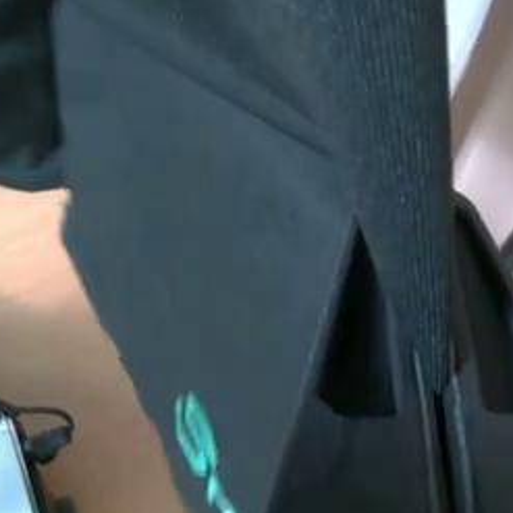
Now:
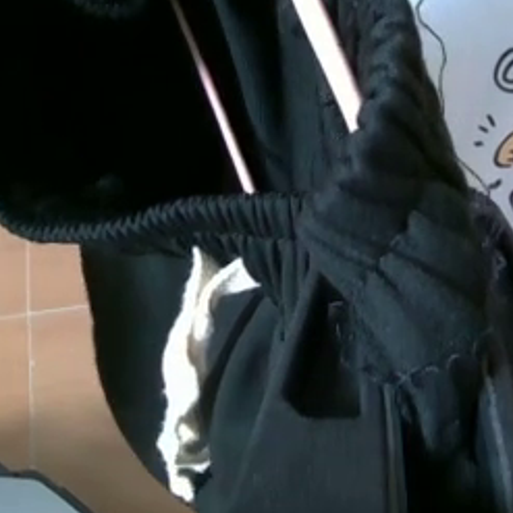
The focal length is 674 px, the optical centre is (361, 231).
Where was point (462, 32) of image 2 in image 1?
out of view
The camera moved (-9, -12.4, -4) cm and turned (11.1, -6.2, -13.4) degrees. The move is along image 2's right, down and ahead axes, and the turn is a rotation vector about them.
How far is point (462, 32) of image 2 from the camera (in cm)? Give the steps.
Same point in image 1: out of view, so can't triangulate
Depth ≈ 55.3 cm
